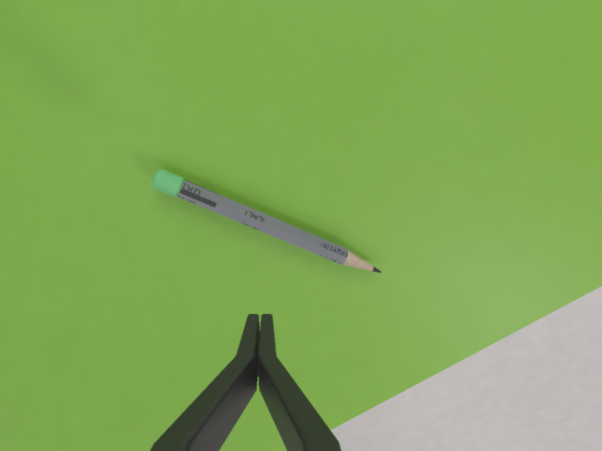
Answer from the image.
[INFO] camera distance difference the point at <389, 311> vs the pencil seen at <255, 219>: 1.8 inches
[INFO] viewer distance to the point at <134, 61>: 6.0 inches
[INFO] lens-to-point at <205, 291> distance: 8.5 inches
[INFO] the point at <352, 432> vs the point at <501, 48> depth delta: 69.1 inches
[INFO] camera proximity the point at <560, 319> vs the point at <482, 197>: the point at <482, 197>
